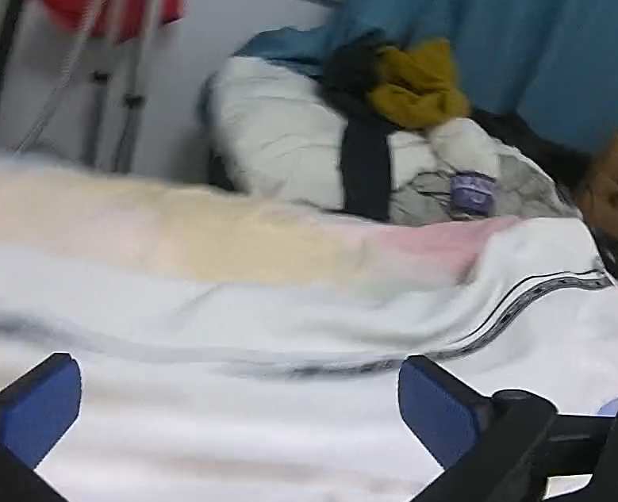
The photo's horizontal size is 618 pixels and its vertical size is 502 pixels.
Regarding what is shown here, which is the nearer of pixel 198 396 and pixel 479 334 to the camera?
pixel 198 396

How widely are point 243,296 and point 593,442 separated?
1.224 ft

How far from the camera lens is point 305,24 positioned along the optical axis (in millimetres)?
1479

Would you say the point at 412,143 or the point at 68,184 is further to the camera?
the point at 412,143

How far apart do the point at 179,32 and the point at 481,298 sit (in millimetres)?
1183

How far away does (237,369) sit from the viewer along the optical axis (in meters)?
0.404

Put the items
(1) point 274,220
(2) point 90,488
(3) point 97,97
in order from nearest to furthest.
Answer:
(2) point 90,488 < (1) point 274,220 < (3) point 97,97

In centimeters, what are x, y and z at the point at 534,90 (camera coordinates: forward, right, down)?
(172.9, 72.1, -49.3)

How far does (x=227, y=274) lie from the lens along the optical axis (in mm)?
527

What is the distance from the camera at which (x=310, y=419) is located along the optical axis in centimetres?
38.7

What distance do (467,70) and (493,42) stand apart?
0.398ft

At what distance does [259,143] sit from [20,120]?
80.2 centimetres

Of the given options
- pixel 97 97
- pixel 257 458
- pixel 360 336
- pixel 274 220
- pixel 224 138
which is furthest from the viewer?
pixel 97 97

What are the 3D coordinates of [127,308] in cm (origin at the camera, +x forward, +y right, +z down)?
(42.2, -13.3, 4.4)

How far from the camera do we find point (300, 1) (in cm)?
145.8

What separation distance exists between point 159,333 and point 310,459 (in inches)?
5.49

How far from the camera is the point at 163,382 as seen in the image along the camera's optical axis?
377 mm

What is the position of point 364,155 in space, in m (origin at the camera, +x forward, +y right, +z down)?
(1.155, 0.111, -0.186)

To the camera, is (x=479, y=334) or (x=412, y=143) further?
(x=412, y=143)

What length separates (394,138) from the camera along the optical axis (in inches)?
47.67

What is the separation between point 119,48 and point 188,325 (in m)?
1.099

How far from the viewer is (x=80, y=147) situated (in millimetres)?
1463

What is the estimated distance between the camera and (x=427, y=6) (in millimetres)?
1565
